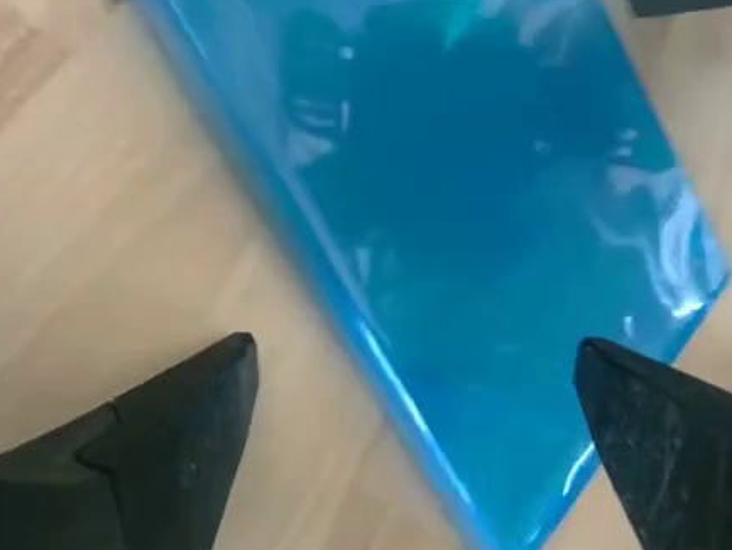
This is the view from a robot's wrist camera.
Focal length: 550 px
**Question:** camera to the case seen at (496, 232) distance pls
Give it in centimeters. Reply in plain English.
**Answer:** Approximately 13.9cm.

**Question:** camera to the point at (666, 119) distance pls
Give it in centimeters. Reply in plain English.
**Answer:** Approximately 19.2cm.

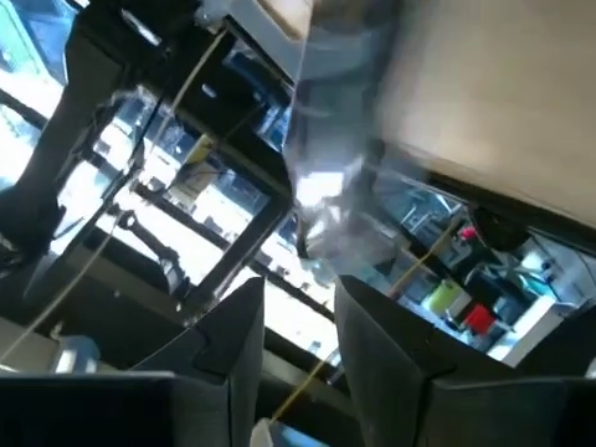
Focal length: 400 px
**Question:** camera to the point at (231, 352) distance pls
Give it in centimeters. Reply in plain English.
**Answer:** Approximately 6.6cm.

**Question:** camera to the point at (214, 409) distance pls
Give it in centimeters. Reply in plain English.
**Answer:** Approximately 5.5cm.

